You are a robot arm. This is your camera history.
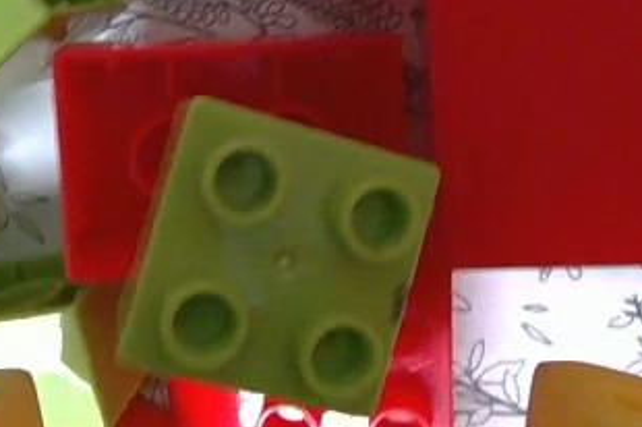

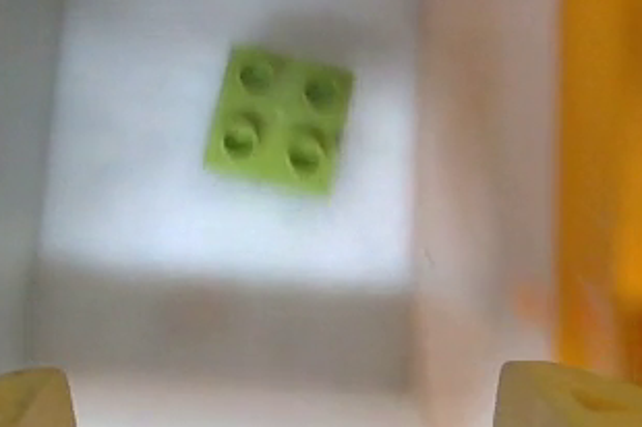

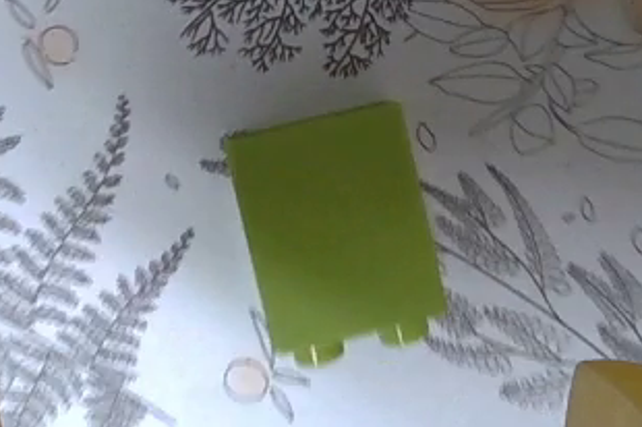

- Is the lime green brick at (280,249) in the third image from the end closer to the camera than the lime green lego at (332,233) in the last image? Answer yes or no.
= Yes.
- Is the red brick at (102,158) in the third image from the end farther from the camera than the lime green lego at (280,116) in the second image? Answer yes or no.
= No.
